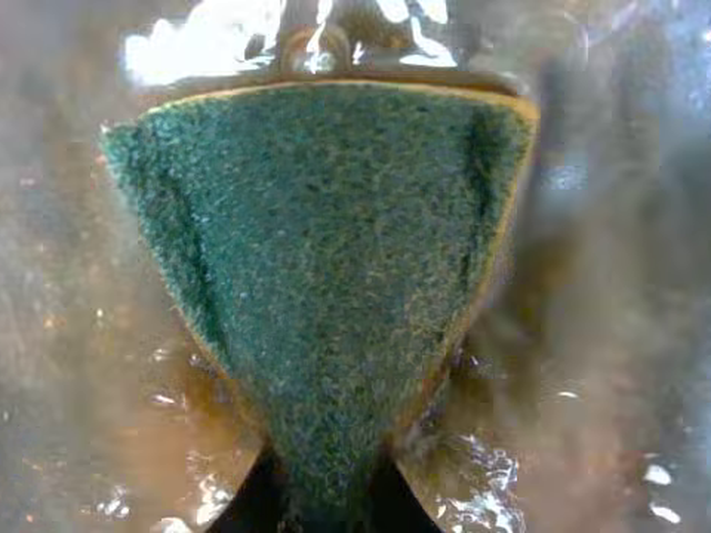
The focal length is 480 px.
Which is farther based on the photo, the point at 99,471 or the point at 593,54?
the point at 99,471

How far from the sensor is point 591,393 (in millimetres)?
101

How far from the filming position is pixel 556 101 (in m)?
0.086

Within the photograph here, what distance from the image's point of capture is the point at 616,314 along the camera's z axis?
3.82 inches

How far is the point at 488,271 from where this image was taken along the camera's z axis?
93 mm

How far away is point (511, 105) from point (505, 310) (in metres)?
0.039

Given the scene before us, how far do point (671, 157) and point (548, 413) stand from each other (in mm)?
55

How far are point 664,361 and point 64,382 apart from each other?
0.127 meters

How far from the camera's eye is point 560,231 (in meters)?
0.092

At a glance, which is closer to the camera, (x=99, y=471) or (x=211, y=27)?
(x=211, y=27)

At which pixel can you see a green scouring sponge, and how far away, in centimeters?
[320,253], 8.4 centimeters

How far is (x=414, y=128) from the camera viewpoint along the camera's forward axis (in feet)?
0.269

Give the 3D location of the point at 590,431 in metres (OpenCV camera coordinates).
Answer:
(0.049, 0.035, 0.104)

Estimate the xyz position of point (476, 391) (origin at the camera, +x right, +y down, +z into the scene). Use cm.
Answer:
(2.5, 2.6, 10.2)

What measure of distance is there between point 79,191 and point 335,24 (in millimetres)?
59

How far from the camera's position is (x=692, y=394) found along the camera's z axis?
0.330 ft

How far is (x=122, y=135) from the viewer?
0.275 ft

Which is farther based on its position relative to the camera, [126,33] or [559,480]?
[559,480]
